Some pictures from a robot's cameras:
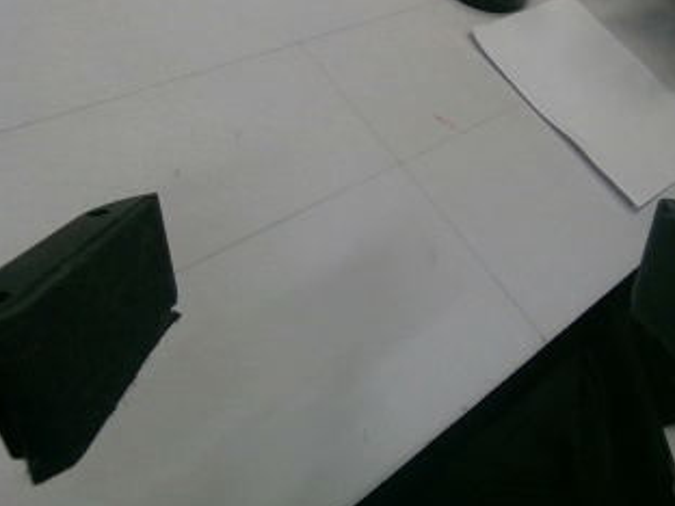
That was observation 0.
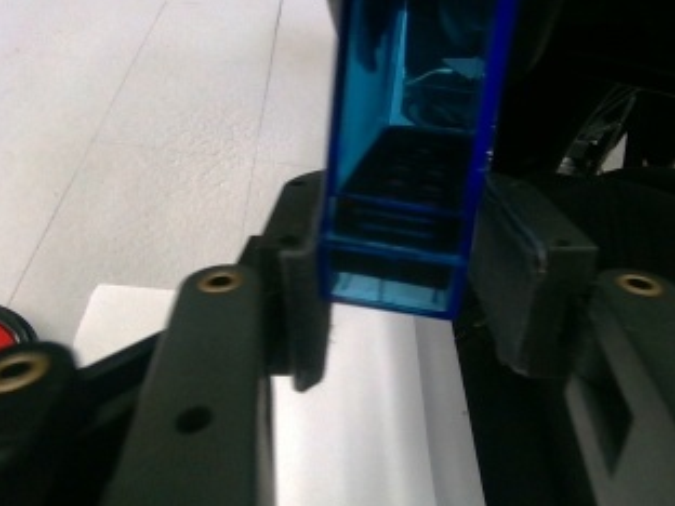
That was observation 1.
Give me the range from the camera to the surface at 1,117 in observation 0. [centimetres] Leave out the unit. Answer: 20.7
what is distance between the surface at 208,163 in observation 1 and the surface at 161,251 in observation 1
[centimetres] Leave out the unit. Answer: 7.0
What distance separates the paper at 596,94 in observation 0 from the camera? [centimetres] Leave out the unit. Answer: 27.7
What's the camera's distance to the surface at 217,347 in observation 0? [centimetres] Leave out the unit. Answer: 17.6
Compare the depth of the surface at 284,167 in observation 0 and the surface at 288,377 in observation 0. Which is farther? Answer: surface at 284,167 in observation 0
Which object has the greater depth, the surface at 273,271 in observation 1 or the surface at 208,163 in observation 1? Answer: surface at 208,163 in observation 1
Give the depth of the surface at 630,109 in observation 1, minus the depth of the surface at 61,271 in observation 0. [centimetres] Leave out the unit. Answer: 76.3
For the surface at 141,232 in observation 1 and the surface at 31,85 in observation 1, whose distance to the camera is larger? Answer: surface at 31,85 in observation 1
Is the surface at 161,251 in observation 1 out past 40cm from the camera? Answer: No
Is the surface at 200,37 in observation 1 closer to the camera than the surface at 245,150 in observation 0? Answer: No
